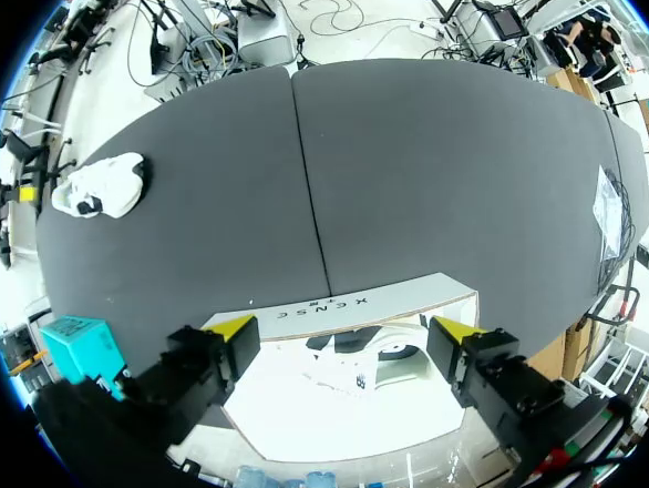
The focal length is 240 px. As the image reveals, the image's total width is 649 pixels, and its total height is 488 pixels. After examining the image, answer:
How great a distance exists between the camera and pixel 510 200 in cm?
31.8

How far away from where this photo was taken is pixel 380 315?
0.819ft

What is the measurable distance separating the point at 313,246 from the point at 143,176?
1.128 feet

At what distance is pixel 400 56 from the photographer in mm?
963

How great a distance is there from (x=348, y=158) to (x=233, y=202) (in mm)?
181

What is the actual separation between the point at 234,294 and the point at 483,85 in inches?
23.09

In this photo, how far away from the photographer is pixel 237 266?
33.8cm

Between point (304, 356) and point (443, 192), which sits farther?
point (443, 192)

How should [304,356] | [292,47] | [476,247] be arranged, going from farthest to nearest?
[292,47] → [476,247] → [304,356]

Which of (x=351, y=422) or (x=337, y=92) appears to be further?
(x=351, y=422)

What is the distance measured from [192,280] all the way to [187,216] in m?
0.103

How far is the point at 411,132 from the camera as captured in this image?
309mm

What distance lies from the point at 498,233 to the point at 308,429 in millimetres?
519

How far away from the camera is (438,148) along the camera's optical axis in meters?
0.311

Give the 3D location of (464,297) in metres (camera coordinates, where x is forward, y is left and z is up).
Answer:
(0.236, -0.165, -0.065)

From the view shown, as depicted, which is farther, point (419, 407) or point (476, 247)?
point (419, 407)

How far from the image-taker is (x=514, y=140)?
0.303m

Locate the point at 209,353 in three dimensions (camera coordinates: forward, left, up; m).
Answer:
(0.065, 0.038, -0.036)

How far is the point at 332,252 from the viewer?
333 millimetres

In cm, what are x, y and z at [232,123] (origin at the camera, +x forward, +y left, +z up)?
(31.2, 14.8, 18.6)

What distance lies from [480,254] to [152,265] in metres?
0.578

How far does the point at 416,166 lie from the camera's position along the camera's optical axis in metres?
0.316

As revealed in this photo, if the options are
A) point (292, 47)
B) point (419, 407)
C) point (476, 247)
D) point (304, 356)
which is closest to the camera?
point (304, 356)
